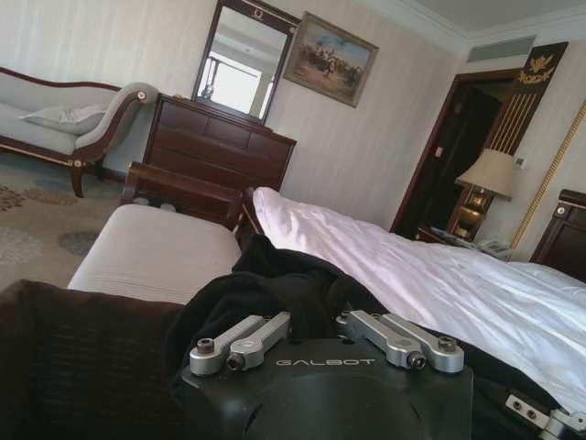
Need depth of the point at <421, 240> from the camera. -> 2.88 m
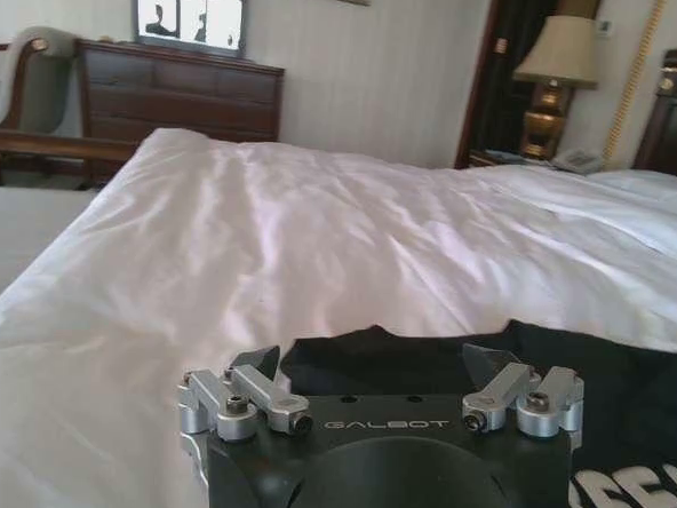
Need depth of the point at <597, 301> from the camera. -> 0.64 m
